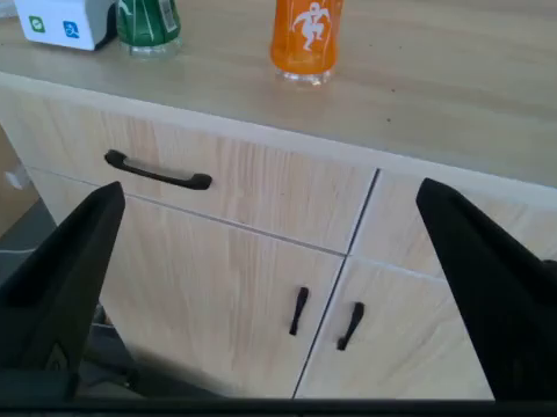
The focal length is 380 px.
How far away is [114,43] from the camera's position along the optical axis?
1.399ft

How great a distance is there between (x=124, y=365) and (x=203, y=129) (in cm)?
100.7

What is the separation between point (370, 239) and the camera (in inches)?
14.83

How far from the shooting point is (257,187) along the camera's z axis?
0.371 m

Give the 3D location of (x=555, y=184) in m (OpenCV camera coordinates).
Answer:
(0.227, -0.020, 0.331)

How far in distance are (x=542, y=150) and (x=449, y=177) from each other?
0.102 metres

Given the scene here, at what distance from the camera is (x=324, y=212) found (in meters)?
0.366

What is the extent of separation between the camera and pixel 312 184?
352 mm

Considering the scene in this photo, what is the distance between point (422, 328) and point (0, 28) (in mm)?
645

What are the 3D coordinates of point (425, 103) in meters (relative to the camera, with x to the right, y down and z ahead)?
(0.145, -0.104, 0.390)

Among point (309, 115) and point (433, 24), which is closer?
point (309, 115)

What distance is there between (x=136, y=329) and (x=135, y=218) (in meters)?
0.511

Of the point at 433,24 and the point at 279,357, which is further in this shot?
the point at 279,357

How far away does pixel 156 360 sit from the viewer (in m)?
1.020

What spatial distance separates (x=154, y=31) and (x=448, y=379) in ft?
1.986

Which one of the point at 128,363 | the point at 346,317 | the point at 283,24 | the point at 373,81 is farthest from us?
the point at 128,363

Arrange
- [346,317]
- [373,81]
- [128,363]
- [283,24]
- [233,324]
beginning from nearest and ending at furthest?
[283,24], [373,81], [346,317], [233,324], [128,363]

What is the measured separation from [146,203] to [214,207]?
0.309 feet

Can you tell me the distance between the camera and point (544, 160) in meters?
0.351

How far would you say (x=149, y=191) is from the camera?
0.429m

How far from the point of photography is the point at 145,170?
40.6 centimetres

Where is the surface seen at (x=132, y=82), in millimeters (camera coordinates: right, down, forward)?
(-149, -128, 374)

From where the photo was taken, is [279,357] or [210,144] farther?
[279,357]
